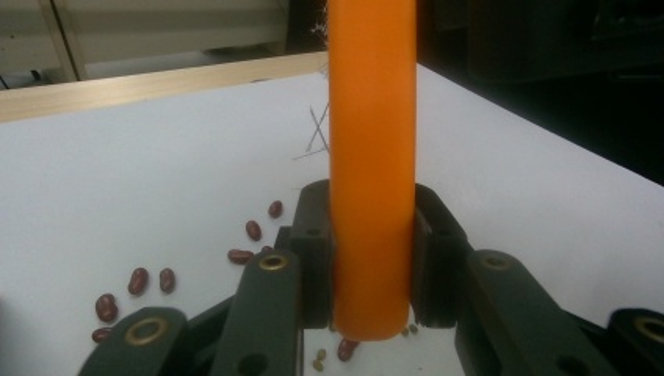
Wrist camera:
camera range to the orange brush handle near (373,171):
8 centimeters
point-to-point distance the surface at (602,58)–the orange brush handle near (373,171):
6 centimeters
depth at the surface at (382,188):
8 centimeters
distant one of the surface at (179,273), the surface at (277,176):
the surface at (277,176)
